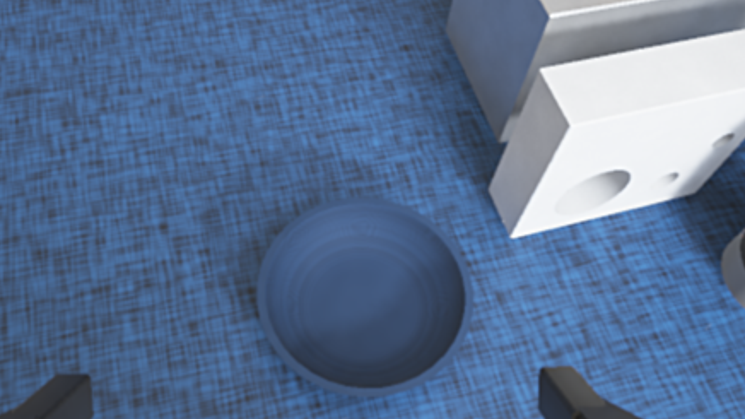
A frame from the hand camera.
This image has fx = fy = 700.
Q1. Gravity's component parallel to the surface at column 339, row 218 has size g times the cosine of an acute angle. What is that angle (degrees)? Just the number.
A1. 32

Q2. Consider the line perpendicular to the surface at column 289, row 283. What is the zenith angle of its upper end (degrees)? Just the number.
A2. 43

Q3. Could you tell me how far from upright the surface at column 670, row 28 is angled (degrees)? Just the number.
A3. 0

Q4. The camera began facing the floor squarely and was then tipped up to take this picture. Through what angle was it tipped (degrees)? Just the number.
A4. 31

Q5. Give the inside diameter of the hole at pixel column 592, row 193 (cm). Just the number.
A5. 3.3

